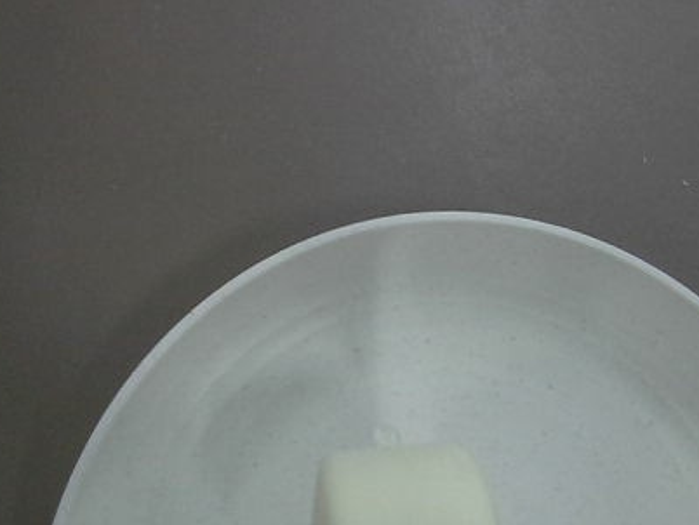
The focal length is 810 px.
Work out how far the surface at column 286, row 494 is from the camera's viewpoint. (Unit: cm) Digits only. 22.5
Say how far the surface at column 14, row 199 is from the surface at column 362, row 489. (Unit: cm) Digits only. 15.5
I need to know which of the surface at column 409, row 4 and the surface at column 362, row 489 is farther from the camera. surface at column 409, row 4
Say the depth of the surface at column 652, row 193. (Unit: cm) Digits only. 26.6
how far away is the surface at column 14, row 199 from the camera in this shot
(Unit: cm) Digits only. 24.6
